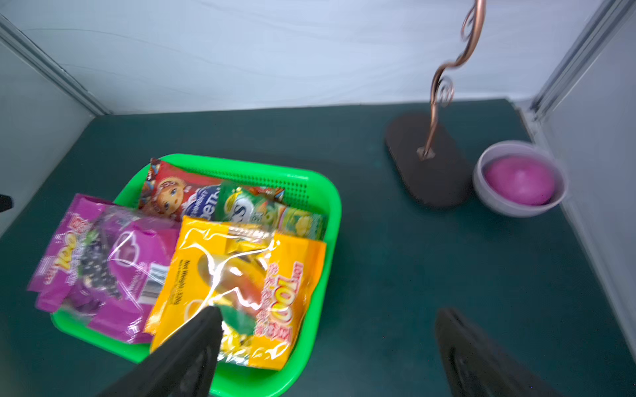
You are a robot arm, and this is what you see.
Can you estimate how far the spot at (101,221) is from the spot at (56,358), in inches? 10.3in.
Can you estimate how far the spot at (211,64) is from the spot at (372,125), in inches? 16.2in.
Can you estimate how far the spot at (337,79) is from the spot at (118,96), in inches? 25.2in.
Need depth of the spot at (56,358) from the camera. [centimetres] 36.3cm.
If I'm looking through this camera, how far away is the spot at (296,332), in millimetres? 242mm.
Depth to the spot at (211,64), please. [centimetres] 53.4cm.
